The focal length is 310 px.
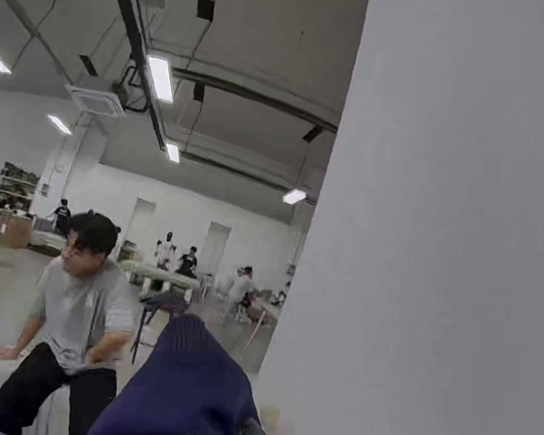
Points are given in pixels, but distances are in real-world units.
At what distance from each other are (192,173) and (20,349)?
7152mm

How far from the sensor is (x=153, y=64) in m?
3.639

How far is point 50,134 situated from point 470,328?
30.499 ft

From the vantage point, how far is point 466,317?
415 millimetres

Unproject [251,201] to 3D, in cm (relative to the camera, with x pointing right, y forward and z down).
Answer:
(-52.9, 822.0, -42.9)

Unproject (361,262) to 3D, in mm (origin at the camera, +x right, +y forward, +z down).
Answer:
(245, 818, 113)

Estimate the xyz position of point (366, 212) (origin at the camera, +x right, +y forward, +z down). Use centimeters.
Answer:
(28.0, 90.7, -2.1)

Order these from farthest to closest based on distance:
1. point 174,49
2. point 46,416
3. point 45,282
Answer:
point 174,49, point 45,282, point 46,416

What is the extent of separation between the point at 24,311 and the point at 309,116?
4.632 meters

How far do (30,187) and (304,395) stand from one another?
875.2 centimetres

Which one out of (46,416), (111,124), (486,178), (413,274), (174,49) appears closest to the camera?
(486,178)

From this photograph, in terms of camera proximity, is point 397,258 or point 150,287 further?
point 150,287

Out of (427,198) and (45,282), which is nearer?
(427,198)

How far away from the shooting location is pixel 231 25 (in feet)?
15.765

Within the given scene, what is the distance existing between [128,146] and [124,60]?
2368mm

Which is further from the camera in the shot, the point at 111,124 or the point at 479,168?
the point at 111,124

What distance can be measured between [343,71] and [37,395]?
602.0cm

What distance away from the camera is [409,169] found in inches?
29.87

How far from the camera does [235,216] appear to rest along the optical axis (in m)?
8.009

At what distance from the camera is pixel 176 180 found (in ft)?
25.629

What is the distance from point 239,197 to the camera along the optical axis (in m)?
8.159

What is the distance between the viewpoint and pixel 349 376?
628 mm

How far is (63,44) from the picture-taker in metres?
5.362
